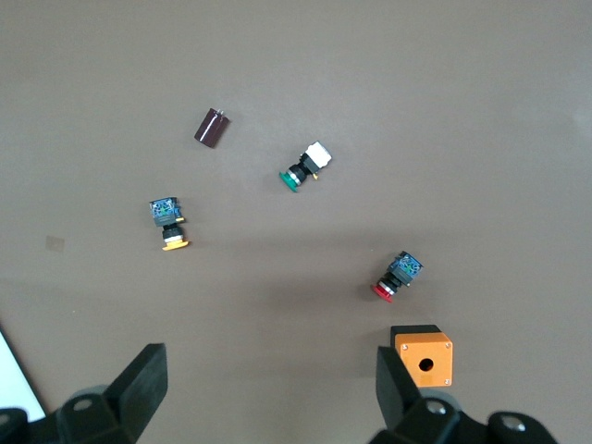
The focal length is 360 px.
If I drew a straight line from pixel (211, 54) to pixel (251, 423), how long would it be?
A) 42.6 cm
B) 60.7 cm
B
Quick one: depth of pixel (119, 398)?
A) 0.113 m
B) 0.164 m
A
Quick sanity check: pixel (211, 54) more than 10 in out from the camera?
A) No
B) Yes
B
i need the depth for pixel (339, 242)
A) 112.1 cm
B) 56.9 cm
B
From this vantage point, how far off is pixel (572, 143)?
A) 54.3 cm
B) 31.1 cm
A
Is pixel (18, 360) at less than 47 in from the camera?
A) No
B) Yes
B
